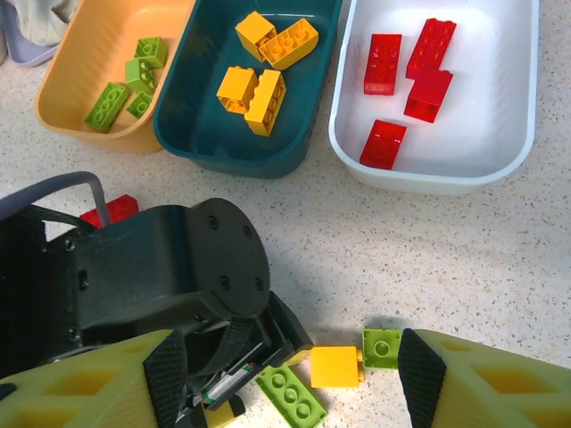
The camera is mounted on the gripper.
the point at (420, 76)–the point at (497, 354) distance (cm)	32.6
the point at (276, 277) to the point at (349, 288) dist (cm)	7.2
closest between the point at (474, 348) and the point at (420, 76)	point at (474, 348)
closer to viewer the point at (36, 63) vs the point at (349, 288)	point at (349, 288)
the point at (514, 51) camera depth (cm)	32.5
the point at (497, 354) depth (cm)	7.3
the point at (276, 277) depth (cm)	34.8
